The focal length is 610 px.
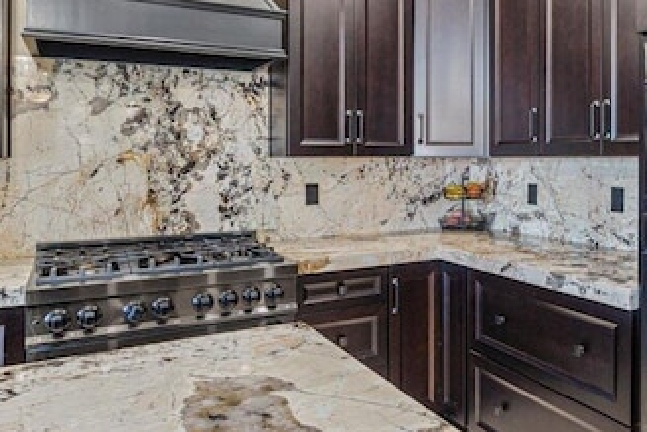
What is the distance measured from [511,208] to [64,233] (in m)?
2.33

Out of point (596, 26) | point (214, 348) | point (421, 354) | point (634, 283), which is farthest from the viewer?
point (421, 354)

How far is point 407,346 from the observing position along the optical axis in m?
2.99

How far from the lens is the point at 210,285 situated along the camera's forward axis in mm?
2597

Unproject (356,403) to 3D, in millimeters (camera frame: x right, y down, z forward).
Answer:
(61, 305, 1038)

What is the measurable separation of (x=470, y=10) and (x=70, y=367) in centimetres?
259

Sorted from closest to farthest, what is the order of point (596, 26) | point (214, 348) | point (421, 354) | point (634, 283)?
1. point (214, 348)
2. point (634, 283)
3. point (596, 26)
4. point (421, 354)

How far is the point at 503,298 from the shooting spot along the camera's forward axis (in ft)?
8.52

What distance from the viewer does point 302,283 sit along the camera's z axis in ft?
9.14

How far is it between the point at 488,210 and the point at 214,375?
9.31 ft

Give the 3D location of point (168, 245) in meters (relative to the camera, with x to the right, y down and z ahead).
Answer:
(-0.71, 0.13, 3.15)

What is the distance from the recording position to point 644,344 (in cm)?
187

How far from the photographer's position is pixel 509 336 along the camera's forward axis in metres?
2.57

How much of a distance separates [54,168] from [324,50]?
134 cm

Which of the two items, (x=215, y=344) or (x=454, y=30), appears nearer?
(x=215, y=344)

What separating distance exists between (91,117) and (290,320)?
1339 millimetres

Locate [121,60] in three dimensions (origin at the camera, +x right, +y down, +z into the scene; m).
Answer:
(-0.91, -0.74, 3.02)

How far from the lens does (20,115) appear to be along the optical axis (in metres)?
2.96

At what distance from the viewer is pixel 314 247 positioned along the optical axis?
3098 millimetres

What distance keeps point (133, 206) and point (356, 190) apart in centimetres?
117

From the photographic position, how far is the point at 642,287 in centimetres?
186

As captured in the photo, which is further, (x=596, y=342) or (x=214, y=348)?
(x=596, y=342)

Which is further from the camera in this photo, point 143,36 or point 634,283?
point 143,36
